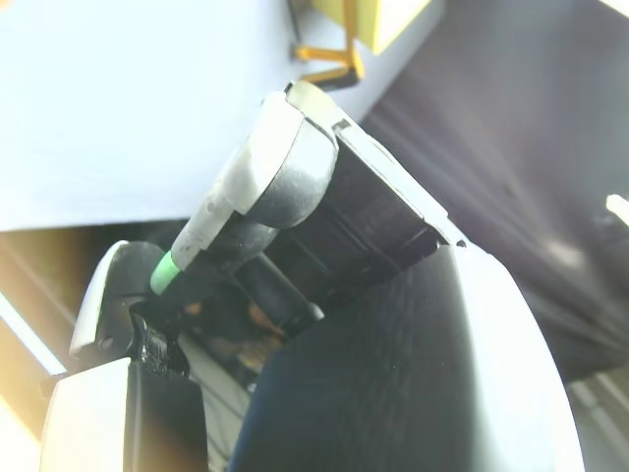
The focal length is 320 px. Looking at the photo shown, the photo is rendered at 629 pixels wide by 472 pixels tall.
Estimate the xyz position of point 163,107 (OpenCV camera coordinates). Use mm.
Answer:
(-169, -141, 316)

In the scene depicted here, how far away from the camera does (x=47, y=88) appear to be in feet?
0.735

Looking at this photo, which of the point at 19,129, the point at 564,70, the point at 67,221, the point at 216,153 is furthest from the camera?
the point at 564,70

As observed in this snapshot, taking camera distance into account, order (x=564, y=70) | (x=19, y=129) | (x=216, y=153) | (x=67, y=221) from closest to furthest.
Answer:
(x=19, y=129) < (x=67, y=221) < (x=216, y=153) < (x=564, y=70)

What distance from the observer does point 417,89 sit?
100.6 centimetres

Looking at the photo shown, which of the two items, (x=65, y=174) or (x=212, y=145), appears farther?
(x=212, y=145)

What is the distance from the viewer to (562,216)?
1065mm

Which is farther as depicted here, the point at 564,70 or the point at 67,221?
the point at 564,70

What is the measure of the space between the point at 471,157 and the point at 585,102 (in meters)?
0.319

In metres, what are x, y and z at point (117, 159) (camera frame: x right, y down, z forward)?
(-0.215, -0.090, 0.316)

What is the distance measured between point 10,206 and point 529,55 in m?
1.095

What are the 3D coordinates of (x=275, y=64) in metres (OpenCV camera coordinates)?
(-0.075, -0.230, 0.398)

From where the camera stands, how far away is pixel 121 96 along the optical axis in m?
0.274

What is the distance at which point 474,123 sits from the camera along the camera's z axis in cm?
100.1

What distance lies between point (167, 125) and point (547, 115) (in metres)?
0.995

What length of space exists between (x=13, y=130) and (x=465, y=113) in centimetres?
104.9

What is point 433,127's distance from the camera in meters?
1.049

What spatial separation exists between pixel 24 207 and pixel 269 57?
0.954 feet

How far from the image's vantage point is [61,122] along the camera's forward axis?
0.814ft

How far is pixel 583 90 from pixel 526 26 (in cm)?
22.6

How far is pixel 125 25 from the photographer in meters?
0.235

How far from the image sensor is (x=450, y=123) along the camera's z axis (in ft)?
3.364

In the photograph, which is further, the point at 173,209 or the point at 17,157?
the point at 173,209
